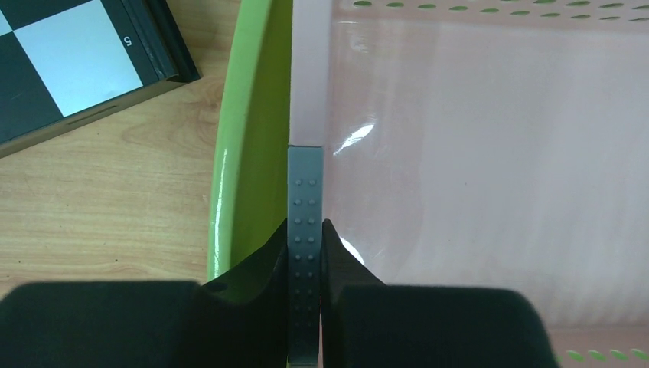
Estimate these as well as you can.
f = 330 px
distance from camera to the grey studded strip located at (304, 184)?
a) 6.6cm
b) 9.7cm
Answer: b
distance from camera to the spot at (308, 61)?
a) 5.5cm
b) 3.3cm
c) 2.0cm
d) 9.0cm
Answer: d
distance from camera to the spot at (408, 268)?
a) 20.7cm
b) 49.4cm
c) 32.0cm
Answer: a
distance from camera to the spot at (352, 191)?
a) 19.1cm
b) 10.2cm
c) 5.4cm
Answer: a
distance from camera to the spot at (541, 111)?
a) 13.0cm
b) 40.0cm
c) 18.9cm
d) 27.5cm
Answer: c
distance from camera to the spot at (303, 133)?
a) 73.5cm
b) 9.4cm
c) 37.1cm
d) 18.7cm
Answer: b
